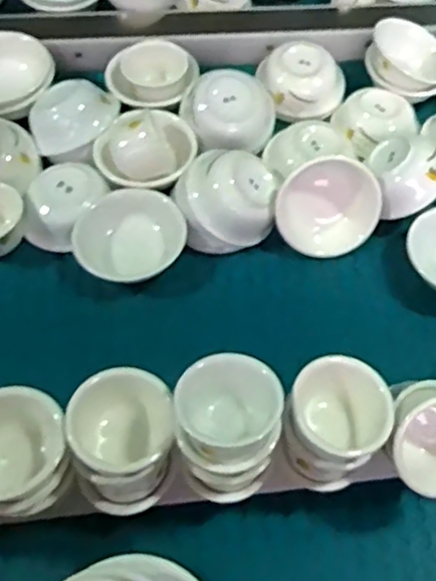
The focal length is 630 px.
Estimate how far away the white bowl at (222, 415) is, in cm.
47.0
